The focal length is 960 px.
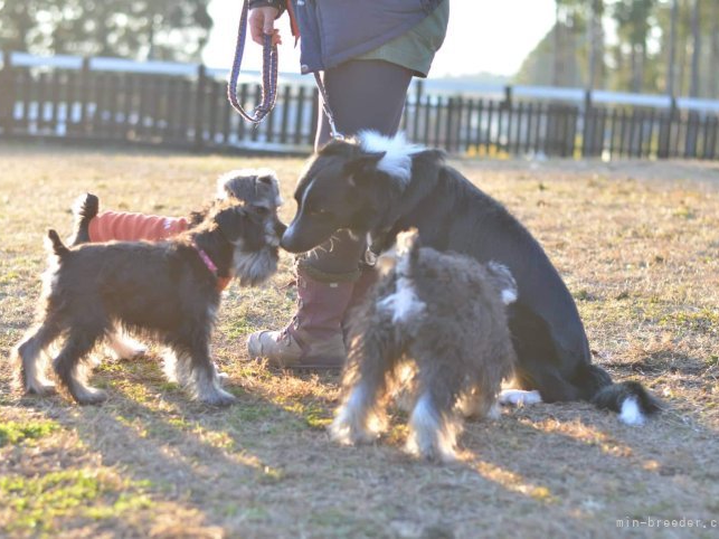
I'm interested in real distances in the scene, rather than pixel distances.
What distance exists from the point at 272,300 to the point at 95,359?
1.91 m

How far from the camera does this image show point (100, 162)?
15821mm

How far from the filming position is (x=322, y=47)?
488cm

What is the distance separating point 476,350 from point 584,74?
79289 mm

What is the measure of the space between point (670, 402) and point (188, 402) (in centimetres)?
233

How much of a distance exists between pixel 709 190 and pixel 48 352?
11003 millimetres

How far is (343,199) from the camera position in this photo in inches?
181

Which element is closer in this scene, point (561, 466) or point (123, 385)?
point (561, 466)

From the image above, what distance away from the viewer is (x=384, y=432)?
4.10m

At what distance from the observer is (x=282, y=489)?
136 inches

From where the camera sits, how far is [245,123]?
2052cm

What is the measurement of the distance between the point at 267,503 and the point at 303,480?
27cm

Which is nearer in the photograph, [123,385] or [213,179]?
[123,385]

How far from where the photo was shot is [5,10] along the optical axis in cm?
5010

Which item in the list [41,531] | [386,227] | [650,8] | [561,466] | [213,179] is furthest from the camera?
[650,8]

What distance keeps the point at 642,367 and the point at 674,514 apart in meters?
2.07

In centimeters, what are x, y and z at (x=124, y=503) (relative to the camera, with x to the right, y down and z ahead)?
(-79, 78, 321)

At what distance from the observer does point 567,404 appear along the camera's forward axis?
4635mm

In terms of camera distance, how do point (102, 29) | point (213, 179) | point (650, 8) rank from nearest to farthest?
point (213, 179) → point (650, 8) → point (102, 29)

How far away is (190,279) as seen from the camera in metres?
4.63

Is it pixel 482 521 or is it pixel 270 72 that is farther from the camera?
pixel 270 72

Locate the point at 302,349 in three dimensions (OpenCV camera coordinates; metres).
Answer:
(-0.31, 0.44, 5.27)

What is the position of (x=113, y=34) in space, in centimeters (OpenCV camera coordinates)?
(-1447, -1384, 5633)
